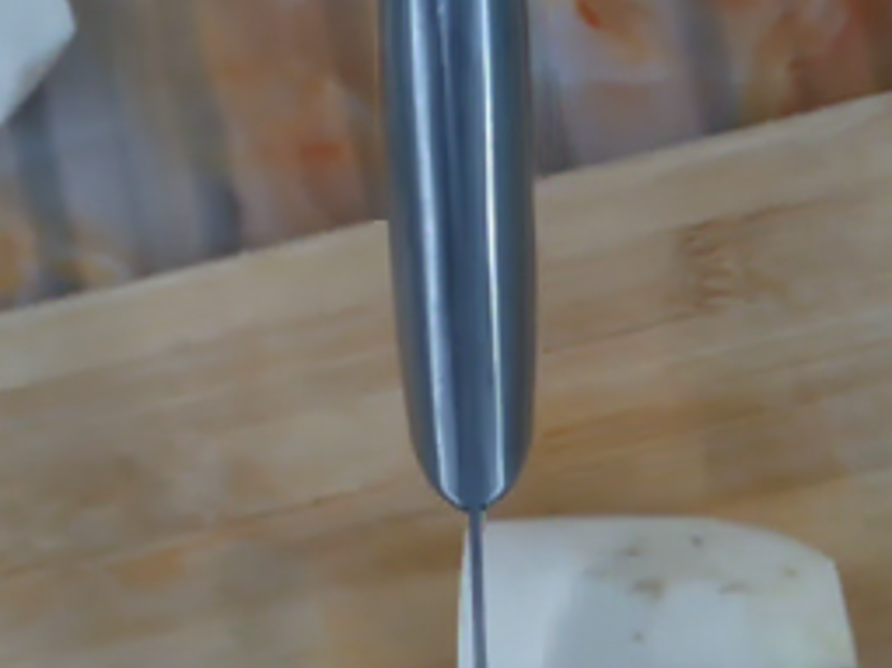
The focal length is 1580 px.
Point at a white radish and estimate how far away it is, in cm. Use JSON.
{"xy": [645, 606], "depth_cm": 31.3}
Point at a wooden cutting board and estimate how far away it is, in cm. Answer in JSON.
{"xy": [71, 533], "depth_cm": 35.8}
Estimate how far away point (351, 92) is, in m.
0.376
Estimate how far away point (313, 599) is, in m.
0.351
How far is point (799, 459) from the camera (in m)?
0.342
